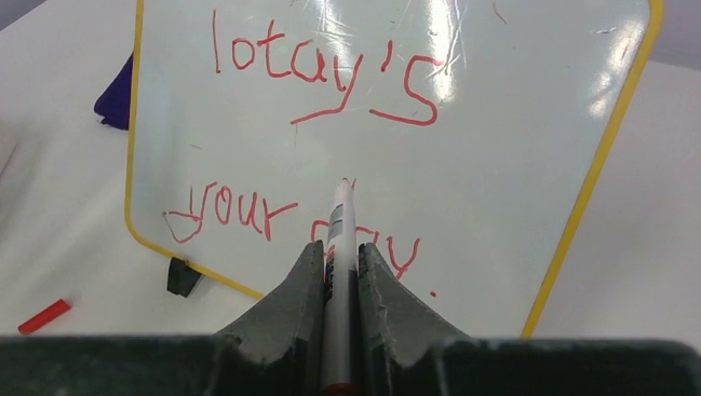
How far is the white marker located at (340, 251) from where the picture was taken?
0.140 m

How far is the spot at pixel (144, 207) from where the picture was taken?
0.409 m

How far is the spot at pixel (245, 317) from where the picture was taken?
0.087 m

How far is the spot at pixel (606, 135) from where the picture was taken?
0.258 m

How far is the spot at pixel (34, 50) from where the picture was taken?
0.665 m

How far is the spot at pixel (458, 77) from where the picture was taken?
0.281 m

